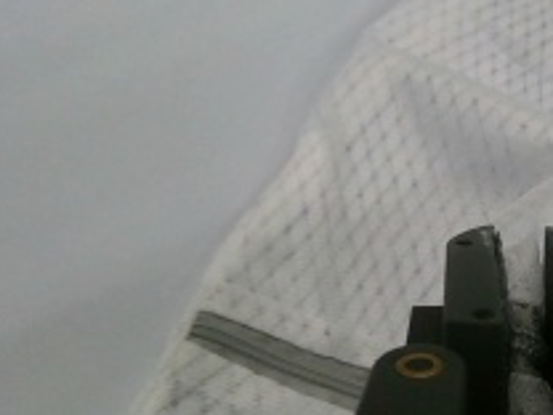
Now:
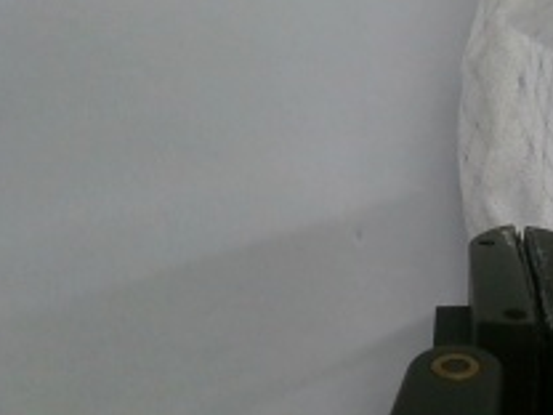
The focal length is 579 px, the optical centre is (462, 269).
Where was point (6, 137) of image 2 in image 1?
out of view
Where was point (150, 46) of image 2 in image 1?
out of view
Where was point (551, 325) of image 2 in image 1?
on the gripper
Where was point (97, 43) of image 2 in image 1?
out of view
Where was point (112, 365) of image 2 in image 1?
out of view
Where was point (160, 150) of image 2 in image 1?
out of view
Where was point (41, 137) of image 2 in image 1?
out of view
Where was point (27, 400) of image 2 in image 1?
out of view
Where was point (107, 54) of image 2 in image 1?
out of view
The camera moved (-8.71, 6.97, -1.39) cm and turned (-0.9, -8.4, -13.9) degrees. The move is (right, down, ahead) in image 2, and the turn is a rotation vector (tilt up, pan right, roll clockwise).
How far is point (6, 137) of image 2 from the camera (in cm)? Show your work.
In image 1: out of view, so can't triangulate
Depth ≈ 11.9 cm
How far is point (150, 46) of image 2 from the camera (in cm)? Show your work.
In image 1: out of view, so can't triangulate
Depth ≈ 13.1 cm
